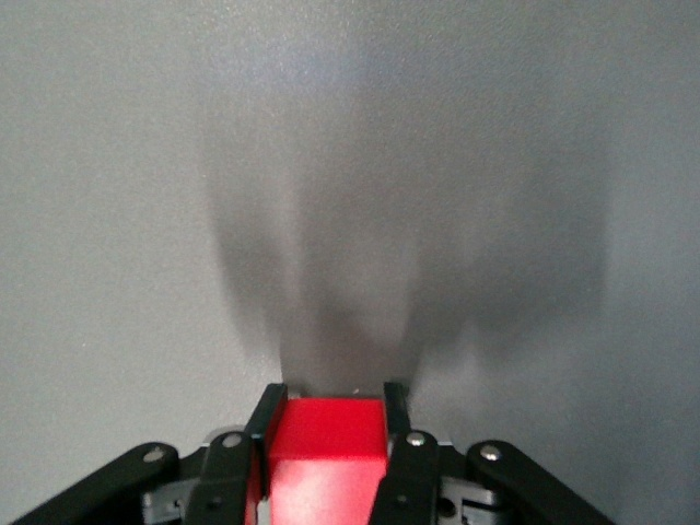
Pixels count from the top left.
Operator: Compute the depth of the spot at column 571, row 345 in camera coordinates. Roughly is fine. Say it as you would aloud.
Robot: One hundred fifty-seven millimetres
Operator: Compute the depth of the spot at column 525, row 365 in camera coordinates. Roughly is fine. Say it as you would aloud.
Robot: One hundred sixty millimetres
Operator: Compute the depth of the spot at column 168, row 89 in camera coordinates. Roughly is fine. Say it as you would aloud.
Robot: One hundred forty-seven millimetres
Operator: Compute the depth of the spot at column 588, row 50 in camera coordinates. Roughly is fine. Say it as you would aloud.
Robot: One hundred thirty-eight millimetres
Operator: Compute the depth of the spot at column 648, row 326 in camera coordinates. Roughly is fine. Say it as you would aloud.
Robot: One hundred fifty-four millimetres
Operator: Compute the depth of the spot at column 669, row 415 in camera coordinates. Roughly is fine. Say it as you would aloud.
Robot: One hundred sixty-one millimetres
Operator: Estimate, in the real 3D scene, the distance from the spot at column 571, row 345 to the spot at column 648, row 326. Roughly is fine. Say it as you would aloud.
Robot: Twenty-eight millimetres
